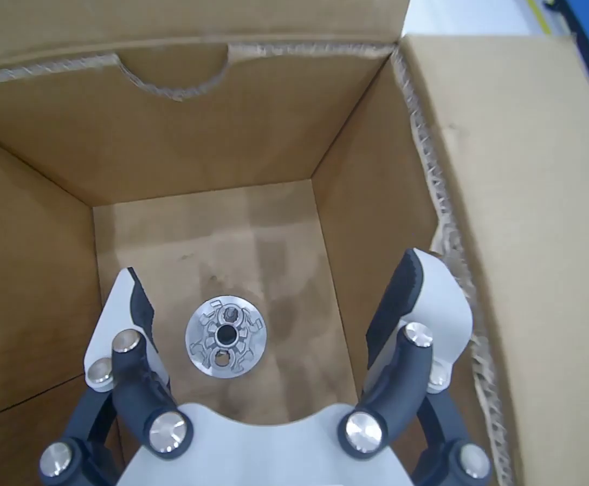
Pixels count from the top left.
The distance from the box floor at pixel (274, 238) to point (115, 91) is 6.7 inches.
The distance from point (464, 472) to the round silver metal disc at pixel (228, 337) is 7.9 inches.
The distance from point (282, 76) to point (155, 134) is 3.4 inches.
